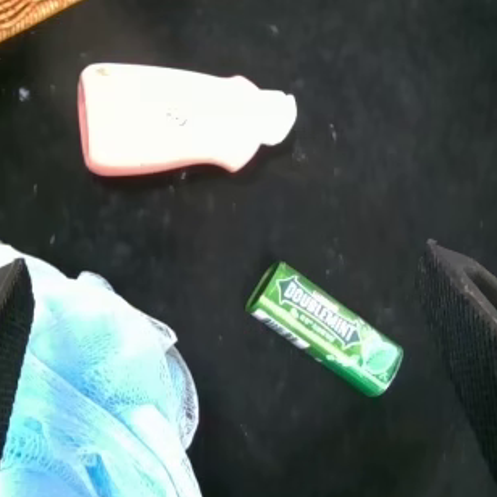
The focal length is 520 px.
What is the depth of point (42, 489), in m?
0.13
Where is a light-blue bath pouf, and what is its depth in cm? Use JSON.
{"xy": [79, 418], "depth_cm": 13.4}
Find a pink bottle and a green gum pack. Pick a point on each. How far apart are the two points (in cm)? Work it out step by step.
Pink bottle: pixel (160, 120), depth: about 24.9 cm
Green gum pack: pixel (326, 329), depth: about 25.9 cm
Difference in the image plane: about 13.0 cm
Depth difference = 25.9 - 24.9 = 1.0 cm
Straight-line distance = sqrt(difference in the image plane^2 + depth difference^2) = sqrt(13.0^2 + 1.0^2) = 13.0 cm
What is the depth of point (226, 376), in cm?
25.5
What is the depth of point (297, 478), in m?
0.25
